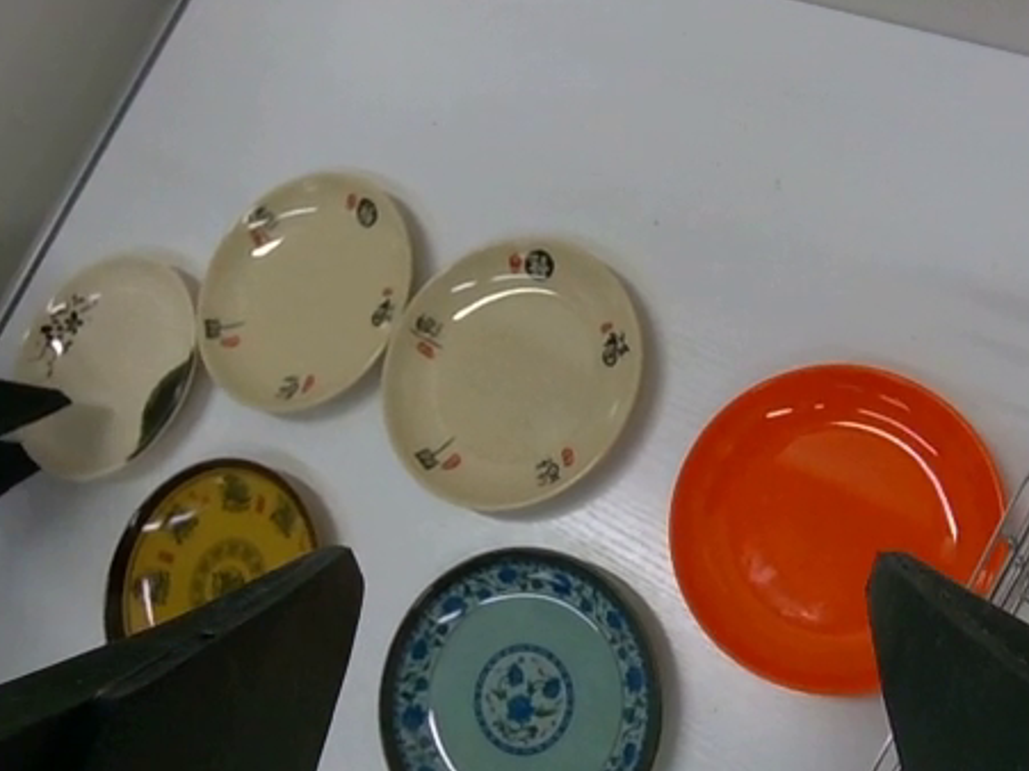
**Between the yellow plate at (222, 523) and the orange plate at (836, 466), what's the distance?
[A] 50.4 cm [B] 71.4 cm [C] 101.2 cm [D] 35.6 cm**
D

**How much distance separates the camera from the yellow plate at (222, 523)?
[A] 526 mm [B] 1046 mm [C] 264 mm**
A

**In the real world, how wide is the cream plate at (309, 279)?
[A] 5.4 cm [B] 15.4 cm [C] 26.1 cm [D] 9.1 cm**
B

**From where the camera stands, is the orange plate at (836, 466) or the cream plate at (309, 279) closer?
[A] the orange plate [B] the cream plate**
A

